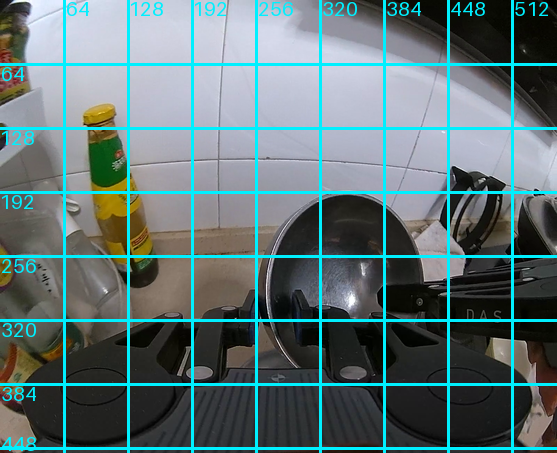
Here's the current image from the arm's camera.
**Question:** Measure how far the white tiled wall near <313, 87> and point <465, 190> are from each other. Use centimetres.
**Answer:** 39.0

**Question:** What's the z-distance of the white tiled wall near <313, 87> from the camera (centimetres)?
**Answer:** 31.0

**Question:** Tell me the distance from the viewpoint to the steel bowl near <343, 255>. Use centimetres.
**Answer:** 19.1

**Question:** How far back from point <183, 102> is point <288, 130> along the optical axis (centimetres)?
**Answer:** 6.5

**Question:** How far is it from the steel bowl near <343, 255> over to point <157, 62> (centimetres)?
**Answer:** 29.6

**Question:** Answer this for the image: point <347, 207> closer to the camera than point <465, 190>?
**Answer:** yes

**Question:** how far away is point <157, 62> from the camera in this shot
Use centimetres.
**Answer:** 23.5

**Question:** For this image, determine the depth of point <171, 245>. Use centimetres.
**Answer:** 39.8

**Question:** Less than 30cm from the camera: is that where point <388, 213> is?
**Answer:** yes

